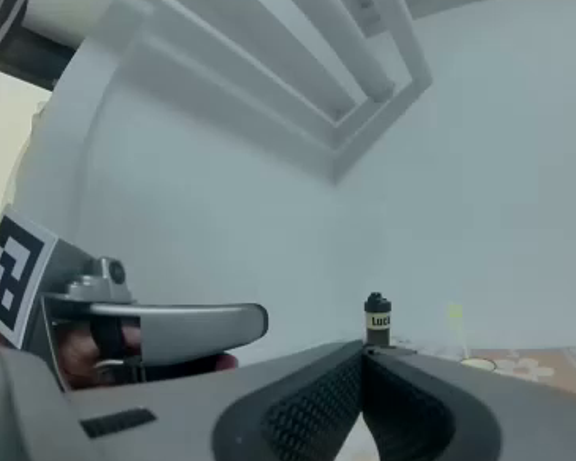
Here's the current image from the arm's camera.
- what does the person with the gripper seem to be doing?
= they look to be lining the gripper up with a small dark bottle, maybe to pick it up, though one photo can't say for sure.
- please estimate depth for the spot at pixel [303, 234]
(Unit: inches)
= 37.7
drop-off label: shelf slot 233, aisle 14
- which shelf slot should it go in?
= it should go in shelf slot 233.
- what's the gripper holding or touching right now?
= it doesn't clearly seem to be holding anything, though a small dark bottle with a cream label is right by the tips of its jaws.
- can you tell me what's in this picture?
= it's a view past a hand-held gripper with dark textured jaws, showing a small dark labelled bottle near the jaw tips, a floral-patterned surface, and plain white walls with pipes or beams up high.
